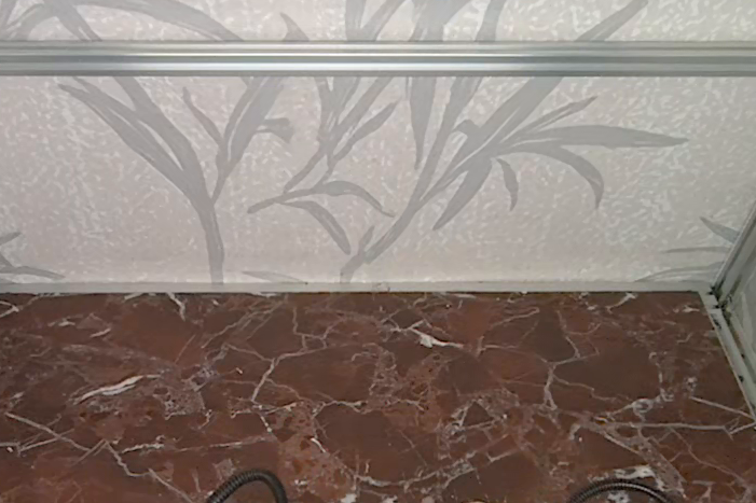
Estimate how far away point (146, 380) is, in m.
1.13
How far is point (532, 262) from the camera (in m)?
1.26
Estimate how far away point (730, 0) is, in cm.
94.1
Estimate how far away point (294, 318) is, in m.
1.21
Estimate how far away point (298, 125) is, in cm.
106.4
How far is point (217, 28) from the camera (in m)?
0.96
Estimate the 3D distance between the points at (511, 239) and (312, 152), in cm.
34.8
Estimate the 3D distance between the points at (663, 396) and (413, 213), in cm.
44.1
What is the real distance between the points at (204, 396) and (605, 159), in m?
0.65
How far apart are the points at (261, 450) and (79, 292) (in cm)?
42.0
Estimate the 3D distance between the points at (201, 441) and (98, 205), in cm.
38.4
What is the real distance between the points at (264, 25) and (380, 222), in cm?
35.0
